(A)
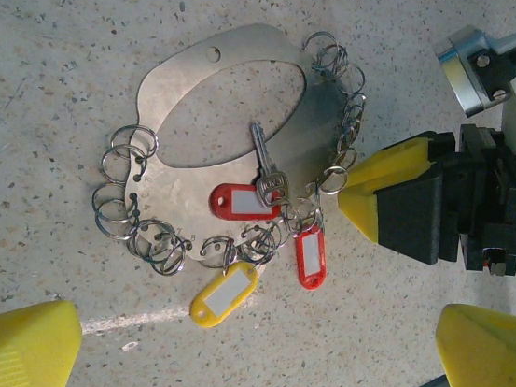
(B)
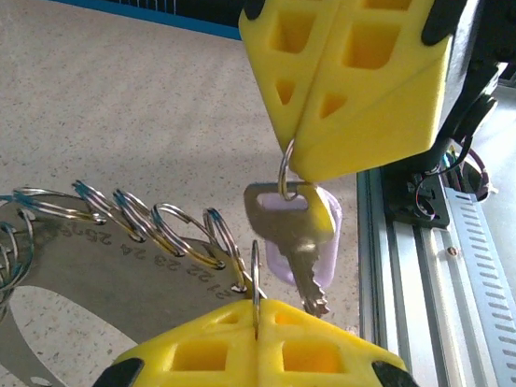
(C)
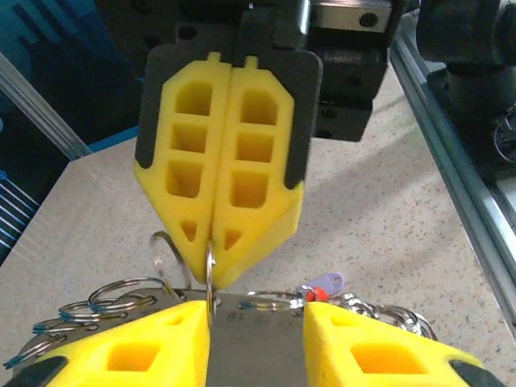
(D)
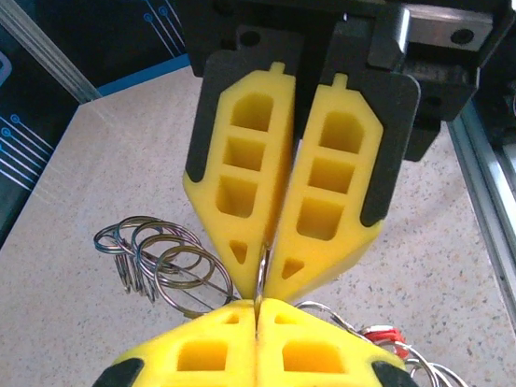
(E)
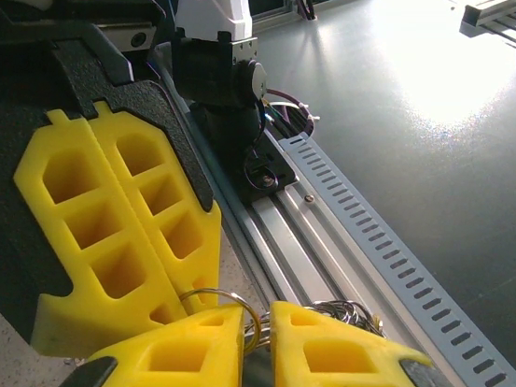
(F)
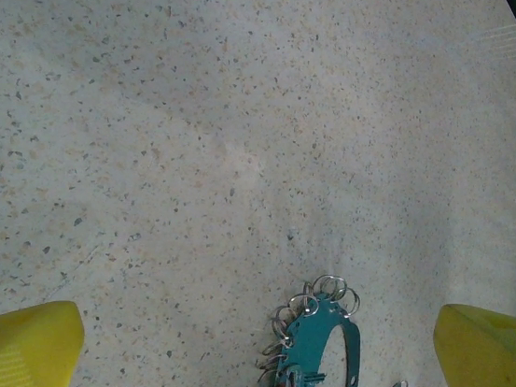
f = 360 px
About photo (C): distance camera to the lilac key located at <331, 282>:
34 cm.
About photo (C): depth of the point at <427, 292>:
30 cm.
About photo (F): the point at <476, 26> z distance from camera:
47 cm.
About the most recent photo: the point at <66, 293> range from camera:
18 cm.
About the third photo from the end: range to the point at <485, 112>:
37 cm.
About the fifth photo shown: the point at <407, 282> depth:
33 cm.
